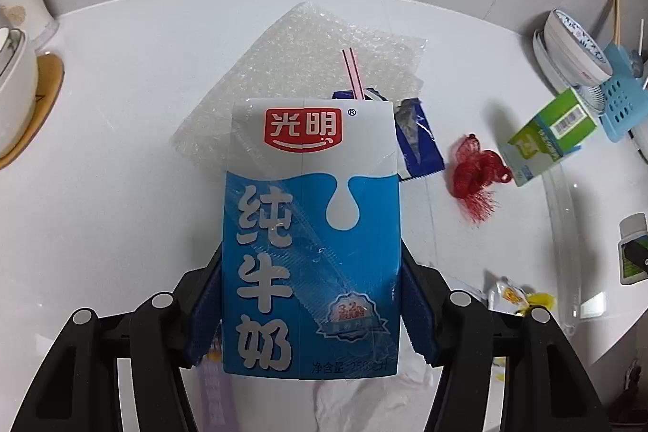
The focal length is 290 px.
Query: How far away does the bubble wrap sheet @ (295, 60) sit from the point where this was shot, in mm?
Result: About 287 mm.
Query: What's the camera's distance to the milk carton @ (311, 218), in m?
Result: About 0.10 m.
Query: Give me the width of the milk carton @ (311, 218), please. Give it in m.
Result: About 0.06 m.
